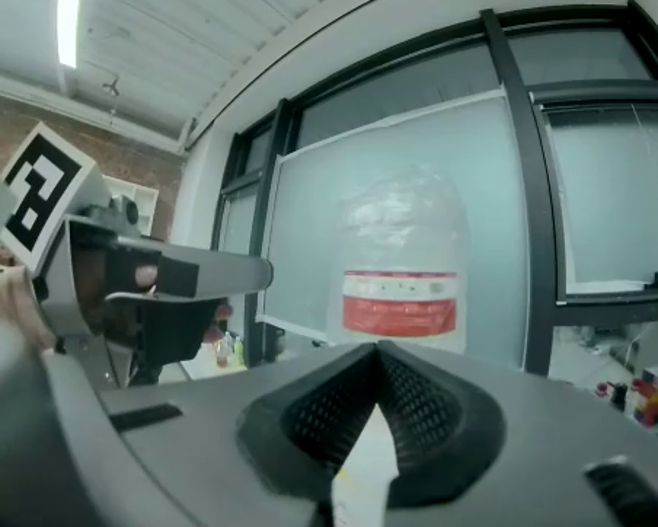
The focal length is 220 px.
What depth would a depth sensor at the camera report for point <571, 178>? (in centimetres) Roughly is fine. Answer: About 45 cm
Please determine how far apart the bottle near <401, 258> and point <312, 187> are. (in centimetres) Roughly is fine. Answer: About 116 cm
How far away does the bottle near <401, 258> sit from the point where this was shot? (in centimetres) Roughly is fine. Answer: About 31 cm
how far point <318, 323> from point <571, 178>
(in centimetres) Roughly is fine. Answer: About 136 cm
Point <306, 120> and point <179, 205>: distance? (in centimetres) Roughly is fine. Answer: About 192 cm
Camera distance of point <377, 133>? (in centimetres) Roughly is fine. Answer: About 104 cm
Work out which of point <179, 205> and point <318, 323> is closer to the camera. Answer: Point <318, 323>
